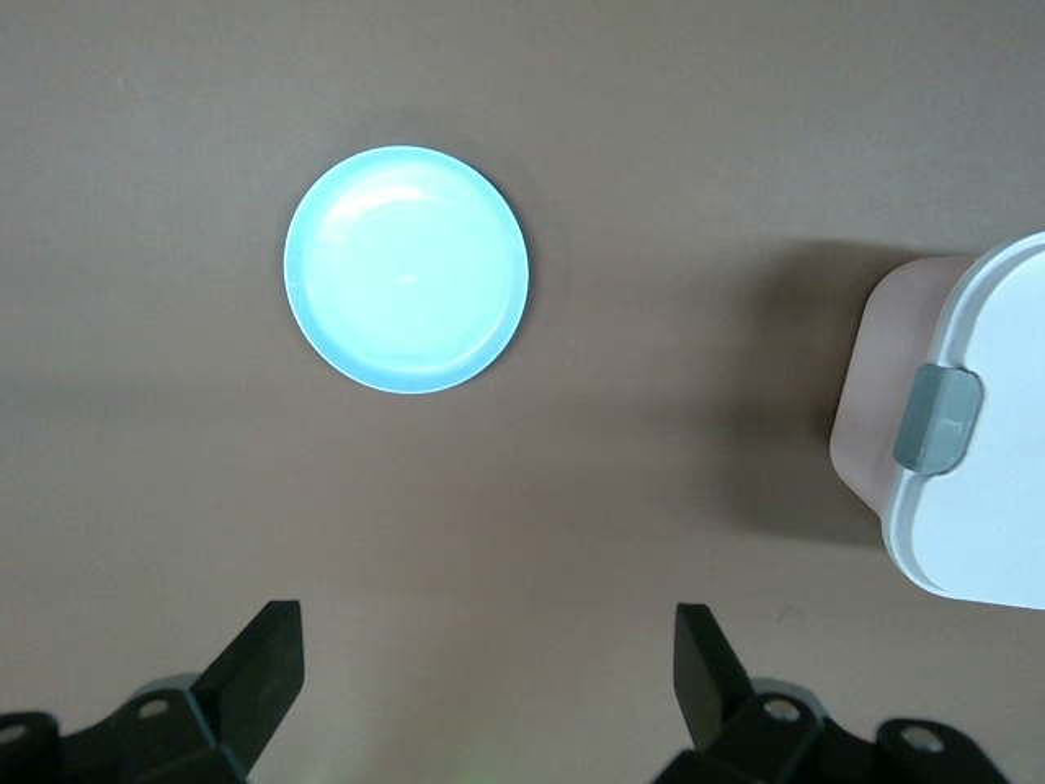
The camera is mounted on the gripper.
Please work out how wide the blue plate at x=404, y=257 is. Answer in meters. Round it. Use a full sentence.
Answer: Width-wise, the blue plate at x=404, y=257 comes in at 0.19 m.
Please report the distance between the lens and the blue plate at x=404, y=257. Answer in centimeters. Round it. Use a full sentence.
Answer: The blue plate at x=404, y=257 appears at a camera distance of 49 cm.
